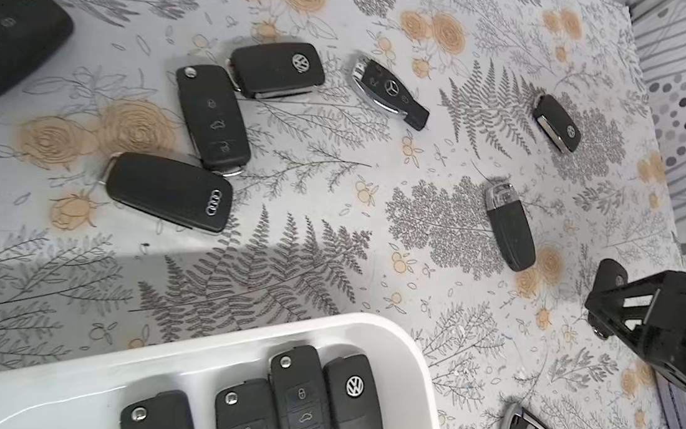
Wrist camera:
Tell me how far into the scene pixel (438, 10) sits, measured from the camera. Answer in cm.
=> Maybe 42.3 centimetres.
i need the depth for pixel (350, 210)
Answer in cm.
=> It's about 33.3 centimetres away.
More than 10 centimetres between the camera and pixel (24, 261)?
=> Yep
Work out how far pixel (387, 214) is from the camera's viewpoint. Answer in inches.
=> Roughly 13.6 inches.
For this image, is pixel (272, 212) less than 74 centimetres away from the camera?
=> Yep
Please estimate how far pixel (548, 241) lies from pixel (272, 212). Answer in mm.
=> Somewhere around 287 millimetres.
